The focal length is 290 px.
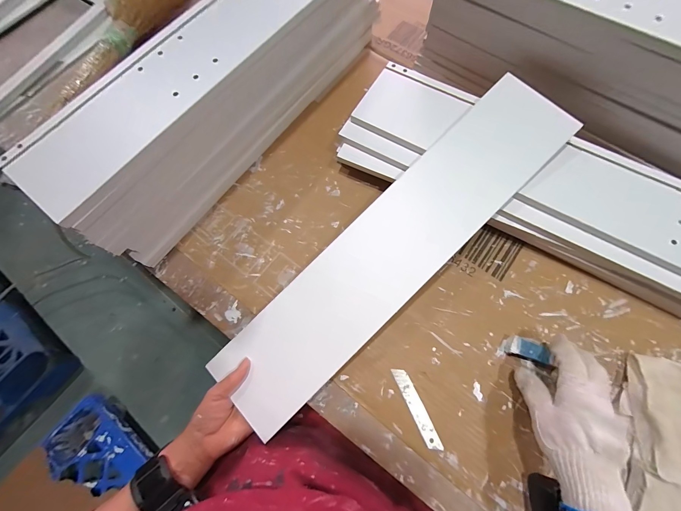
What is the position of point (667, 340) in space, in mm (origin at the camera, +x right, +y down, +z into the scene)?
(421, 110, 368)

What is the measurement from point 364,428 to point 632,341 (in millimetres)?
364

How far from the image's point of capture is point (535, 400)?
12.25 inches

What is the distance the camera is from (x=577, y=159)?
37.9 cm

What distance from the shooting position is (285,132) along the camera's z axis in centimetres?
48.7

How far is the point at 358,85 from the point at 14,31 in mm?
732

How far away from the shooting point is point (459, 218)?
36.8cm

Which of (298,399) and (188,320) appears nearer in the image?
(298,399)

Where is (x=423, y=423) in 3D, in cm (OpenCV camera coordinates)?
(10.1, 20.5, 34.9)

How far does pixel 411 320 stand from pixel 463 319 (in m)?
0.07

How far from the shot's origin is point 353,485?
0.32m

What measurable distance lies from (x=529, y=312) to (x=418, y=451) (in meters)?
0.23

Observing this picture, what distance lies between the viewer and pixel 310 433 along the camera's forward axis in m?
0.38

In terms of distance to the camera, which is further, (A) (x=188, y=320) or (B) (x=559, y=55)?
(A) (x=188, y=320)

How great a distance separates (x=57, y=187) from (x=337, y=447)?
1.731ft

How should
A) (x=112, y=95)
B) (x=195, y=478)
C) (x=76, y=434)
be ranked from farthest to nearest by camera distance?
(x=76, y=434) > (x=112, y=95) > (x=195, y=478)

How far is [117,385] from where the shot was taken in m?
1.09

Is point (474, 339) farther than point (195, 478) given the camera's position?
Yes

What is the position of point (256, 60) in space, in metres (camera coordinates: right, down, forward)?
(-0.106, -0.246, 0.361)

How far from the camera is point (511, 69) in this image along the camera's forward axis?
0.41m

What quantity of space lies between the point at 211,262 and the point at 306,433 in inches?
10.73

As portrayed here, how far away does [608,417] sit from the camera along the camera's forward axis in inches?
10.72

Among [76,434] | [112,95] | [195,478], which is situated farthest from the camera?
[76,434]
